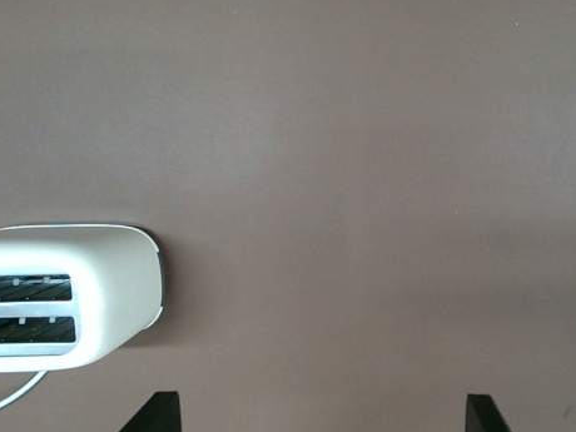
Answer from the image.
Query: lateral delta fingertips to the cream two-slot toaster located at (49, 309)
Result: It's 30.1 cm left.
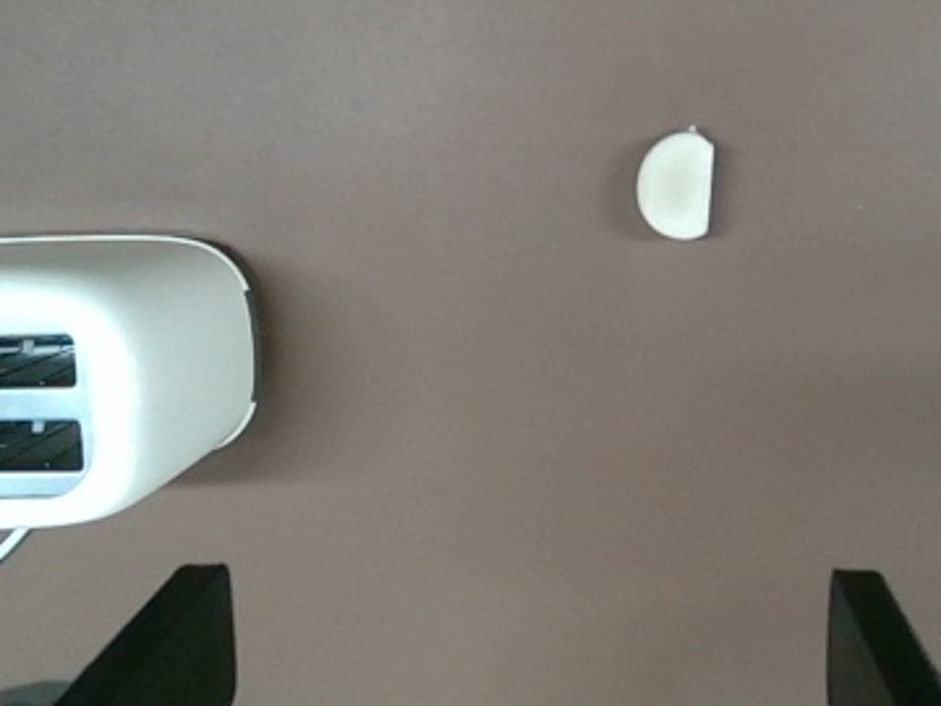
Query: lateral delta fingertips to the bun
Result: It's 5.9 cm right.
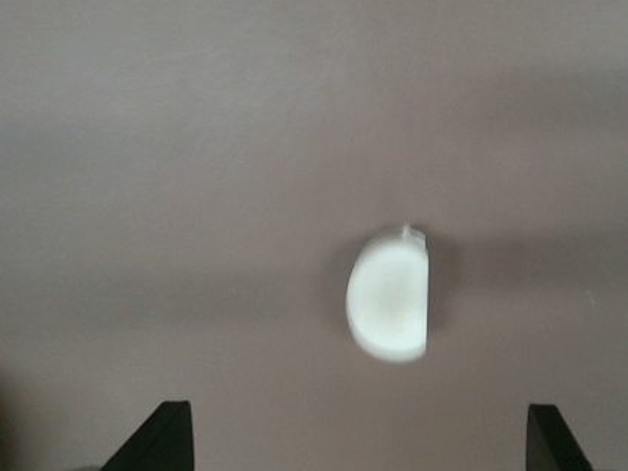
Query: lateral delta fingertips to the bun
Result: It's 0.6 cm right.
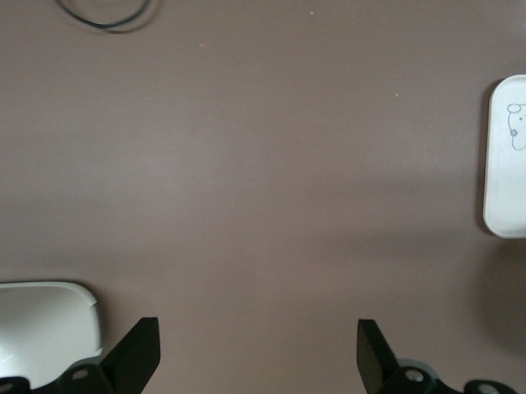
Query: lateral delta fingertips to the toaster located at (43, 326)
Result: It's 28.7 cm left.
